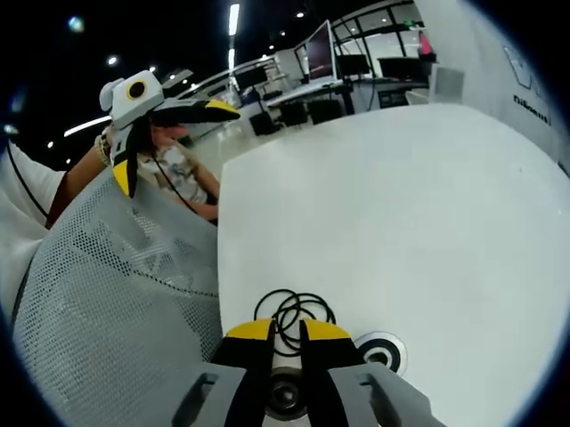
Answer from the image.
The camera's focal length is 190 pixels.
(1) In this picture, how far from the camera is the point at column 342, row 303, in metres? No need to be exact.
Solution: approx. 0.14 m
(2) Need the closer of the point at column 253, row 293 and the point at column 252, row 87 to the camera.
Solution: the point at column 253, row 293
(3) How far does the point at column 395, row 345 sit from the point at column 166, row 363, in metres? No need to be exact.
Solution: approx. 0.19 m
(4) How far does the point at column 133, row 228 lie from the point of view of this shot, in metres? No need to be exact.
Solution: approx. 0.16 m
(5) The point at column 268, row 197 or the point at column 395, row 345, which one's closer?
Solution: the point at column 395, row 345
(6) I'd like the distance from the camera to the point at column 166, row 363. (Unit: metres) No need to be exact.
Solution: approx. 0.11 m
